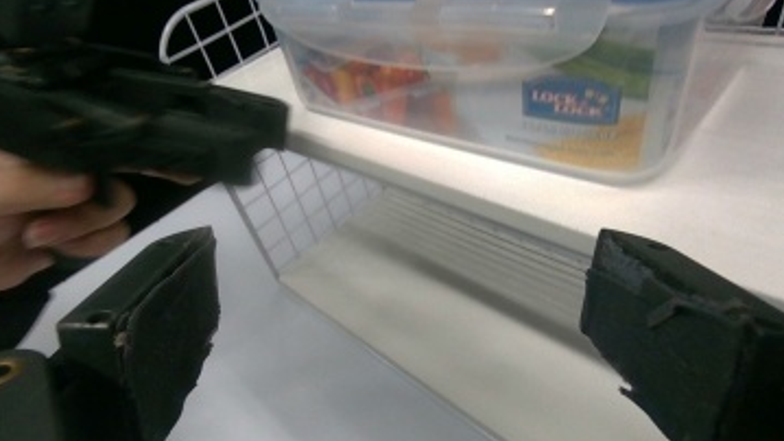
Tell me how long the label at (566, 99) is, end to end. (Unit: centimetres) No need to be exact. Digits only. 3
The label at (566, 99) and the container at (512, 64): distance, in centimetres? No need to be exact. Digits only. 2
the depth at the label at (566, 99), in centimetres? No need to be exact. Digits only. 15
